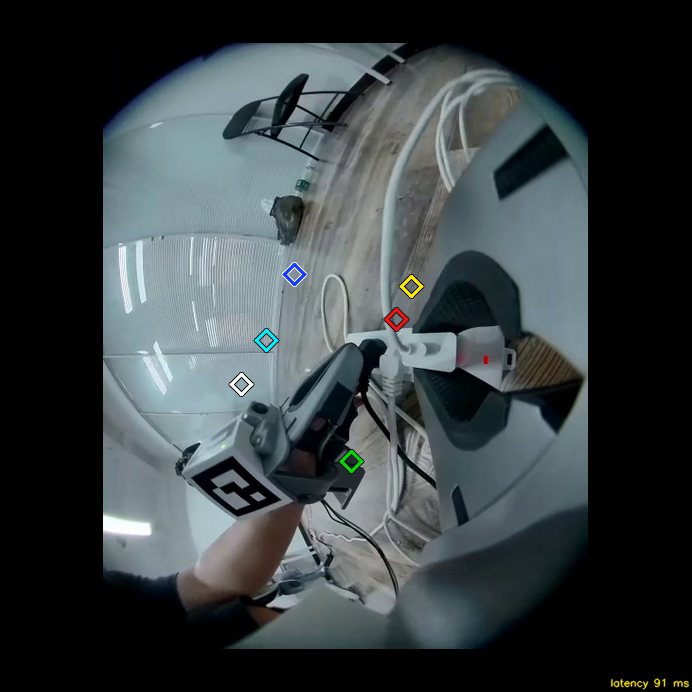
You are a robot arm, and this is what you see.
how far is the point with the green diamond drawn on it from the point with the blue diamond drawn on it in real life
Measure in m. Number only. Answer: 0.883
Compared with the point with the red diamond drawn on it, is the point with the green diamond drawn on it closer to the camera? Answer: Yes.
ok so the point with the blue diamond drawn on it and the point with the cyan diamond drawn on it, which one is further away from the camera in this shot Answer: point with the cyan diamond drawn on it
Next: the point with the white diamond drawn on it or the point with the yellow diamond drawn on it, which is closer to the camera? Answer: point with the yellow diamond drawn on it
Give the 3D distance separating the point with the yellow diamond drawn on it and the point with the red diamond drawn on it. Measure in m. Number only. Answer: 0.049
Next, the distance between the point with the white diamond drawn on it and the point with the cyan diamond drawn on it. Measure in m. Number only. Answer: 0.744
